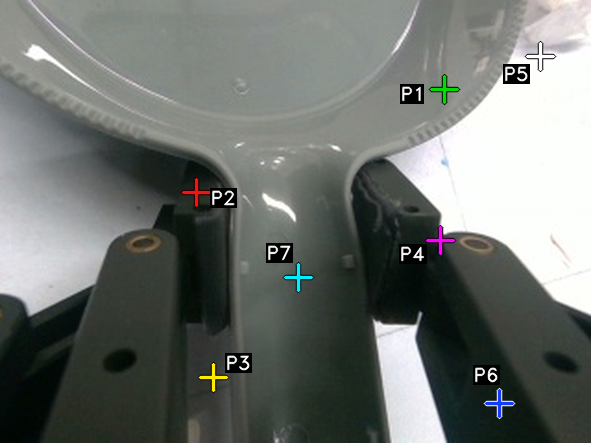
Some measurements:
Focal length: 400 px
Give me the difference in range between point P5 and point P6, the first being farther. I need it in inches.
Estimated 4.6 inches.
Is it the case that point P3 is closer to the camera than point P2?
no
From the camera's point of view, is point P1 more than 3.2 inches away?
yes
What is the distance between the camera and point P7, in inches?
I'd say 3.3 inches.
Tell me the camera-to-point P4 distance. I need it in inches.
Approximately 3.1 inches.
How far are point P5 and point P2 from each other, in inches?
Straight line: 6.4 inches.
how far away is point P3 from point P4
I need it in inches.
It's about 2.6 inches.
